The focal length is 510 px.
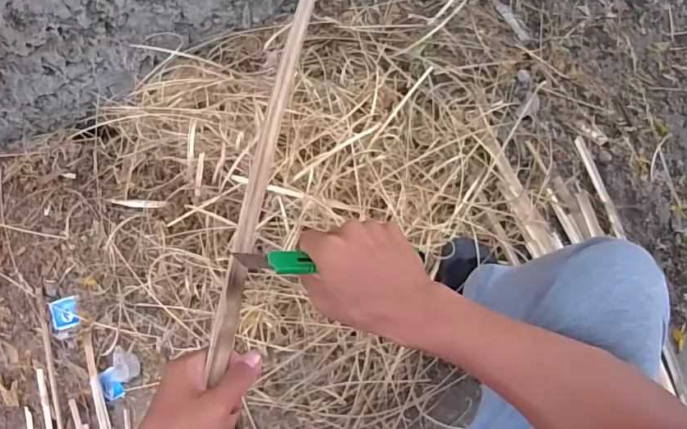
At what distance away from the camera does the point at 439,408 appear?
31.31 inches

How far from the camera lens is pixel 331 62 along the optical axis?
3.244 feet

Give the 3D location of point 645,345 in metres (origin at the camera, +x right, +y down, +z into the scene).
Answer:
(0.249, 0.106, 0.352)

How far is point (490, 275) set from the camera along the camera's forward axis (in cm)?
77.3

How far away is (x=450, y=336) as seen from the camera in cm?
37.2

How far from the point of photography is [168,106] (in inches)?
32.88

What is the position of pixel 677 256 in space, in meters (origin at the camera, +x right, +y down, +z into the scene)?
(0.659, 0.084, 0.836)

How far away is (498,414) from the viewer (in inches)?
15.89

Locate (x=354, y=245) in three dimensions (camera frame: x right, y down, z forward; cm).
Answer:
(0.9, 2.4, 39.3)

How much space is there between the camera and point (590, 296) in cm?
36.9

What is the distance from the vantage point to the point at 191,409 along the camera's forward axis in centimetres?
33.2

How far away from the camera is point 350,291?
38.9cm
